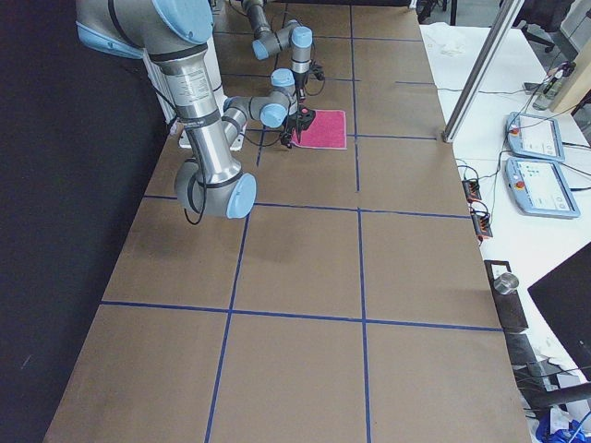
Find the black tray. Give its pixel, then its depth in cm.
(509, 311), 106.1 cm
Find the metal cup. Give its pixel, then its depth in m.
(507, 282), 1.094 m
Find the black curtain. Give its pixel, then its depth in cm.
(84, 128), 101.7 cm
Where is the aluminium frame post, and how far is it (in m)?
(505, 17), 1.021 m
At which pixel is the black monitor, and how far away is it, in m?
(562, 298), 0.884 m
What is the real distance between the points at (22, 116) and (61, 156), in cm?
16.3
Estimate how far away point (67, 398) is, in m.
0.891
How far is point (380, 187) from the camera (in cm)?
130.2
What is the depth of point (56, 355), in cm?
101.0
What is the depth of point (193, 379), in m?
0.918
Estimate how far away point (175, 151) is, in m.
1.401
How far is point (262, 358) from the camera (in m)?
0.947
